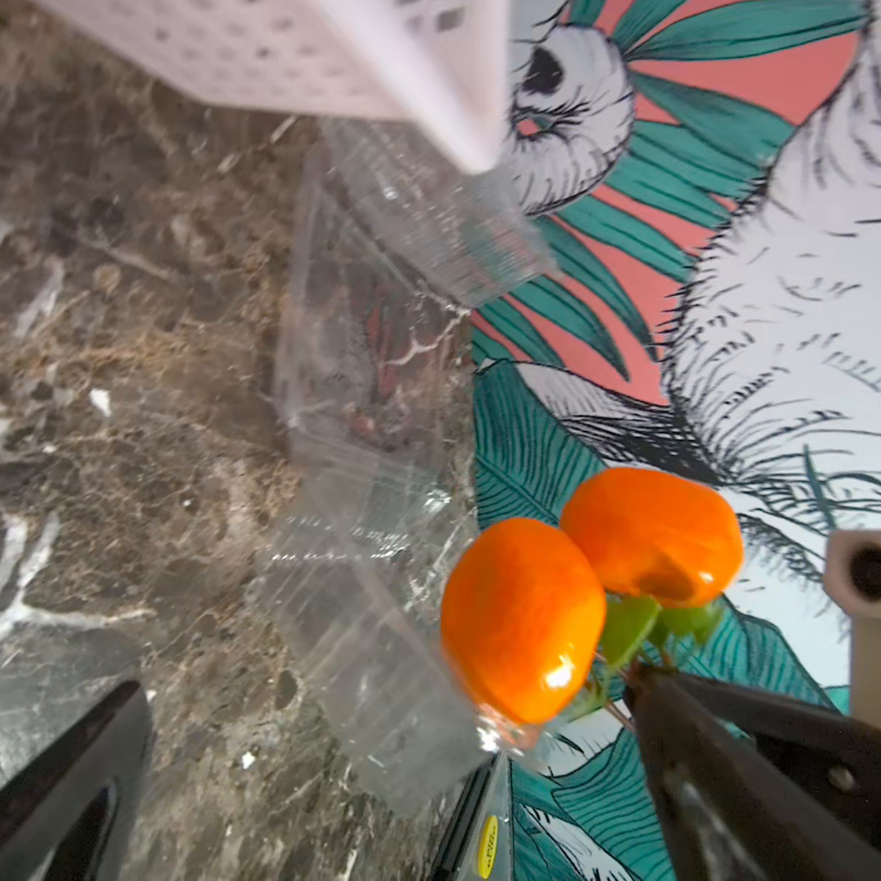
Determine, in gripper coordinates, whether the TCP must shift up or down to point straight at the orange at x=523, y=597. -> down
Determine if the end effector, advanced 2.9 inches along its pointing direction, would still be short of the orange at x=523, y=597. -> no
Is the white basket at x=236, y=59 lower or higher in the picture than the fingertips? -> higher
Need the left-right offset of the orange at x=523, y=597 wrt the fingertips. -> 4.2 centimetres right
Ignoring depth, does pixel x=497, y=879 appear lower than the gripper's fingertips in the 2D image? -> yes
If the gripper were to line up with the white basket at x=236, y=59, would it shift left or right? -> left
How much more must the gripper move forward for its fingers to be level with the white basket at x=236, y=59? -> 10.0 centimetres
